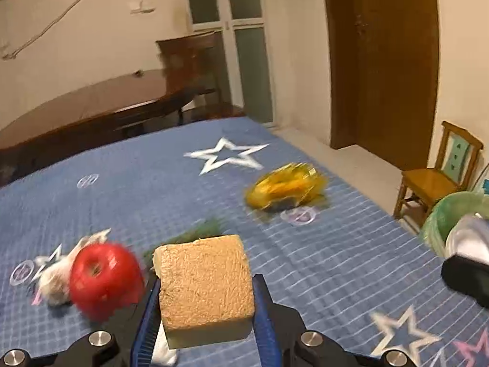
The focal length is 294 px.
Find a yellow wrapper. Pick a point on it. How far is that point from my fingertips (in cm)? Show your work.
Where the fingertips would meet: pixel (205, 284), depth ≈ 13.1 cm
Yellow wrapper: pixel (285, 187), depth ≈ 37.0 cm
Ahead = object depth - fingertip depth = 37.0 - 13.1 = 23.9 cm
Right of the fingertips ≈ 10.2 cm
Down from the fingertips ≈ -6.2 cm
Distance = sqrt(ahead^2 + right^2 + down^2) = sqrt(23.9^2 + 10.2^2 + (-6.2)^2) = 26.7 cm
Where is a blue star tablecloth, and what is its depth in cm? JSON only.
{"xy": [339, 265], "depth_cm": 28.4}
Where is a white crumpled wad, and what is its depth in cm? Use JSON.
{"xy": [55, 281], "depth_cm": 27.4}
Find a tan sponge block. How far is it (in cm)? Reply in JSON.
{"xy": [204, 289], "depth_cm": 11.0}
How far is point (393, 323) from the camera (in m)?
0.21
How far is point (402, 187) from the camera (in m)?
1.19
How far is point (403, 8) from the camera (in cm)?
109.2
